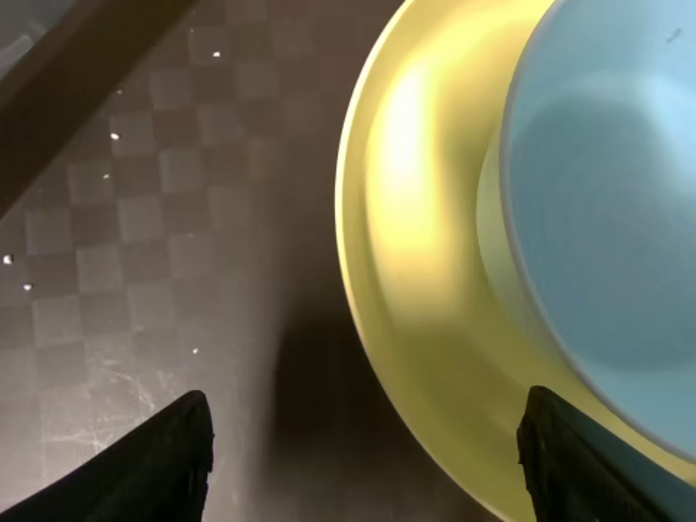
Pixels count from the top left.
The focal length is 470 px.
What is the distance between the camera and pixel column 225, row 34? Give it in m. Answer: approximately 0.144 m
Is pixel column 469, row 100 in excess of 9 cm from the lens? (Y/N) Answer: Y
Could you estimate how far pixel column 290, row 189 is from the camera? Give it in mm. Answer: approximately 140 mm
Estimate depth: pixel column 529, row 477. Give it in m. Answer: approximately 0.084 m
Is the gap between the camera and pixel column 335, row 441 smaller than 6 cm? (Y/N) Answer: N
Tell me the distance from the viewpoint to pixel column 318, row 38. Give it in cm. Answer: approximately 14.7 cm
